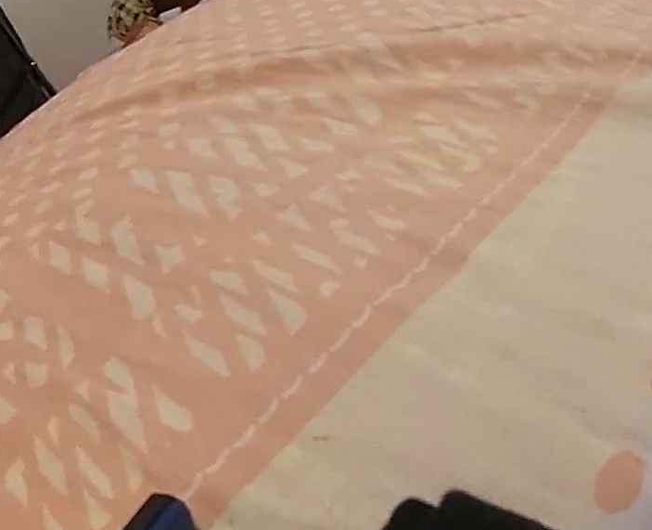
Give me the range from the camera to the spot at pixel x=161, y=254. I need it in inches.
Estimated at 6.9 inches.
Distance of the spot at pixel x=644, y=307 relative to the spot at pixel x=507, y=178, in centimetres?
Estimated: 6.3 centimetres.
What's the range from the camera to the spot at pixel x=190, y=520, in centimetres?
It's 10.3 centimetres away.
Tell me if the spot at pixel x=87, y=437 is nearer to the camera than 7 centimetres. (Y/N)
N
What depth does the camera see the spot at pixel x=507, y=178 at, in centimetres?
It's 17.1 centimetres away.
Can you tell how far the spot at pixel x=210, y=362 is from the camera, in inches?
I'd estimate 5.5 inches.
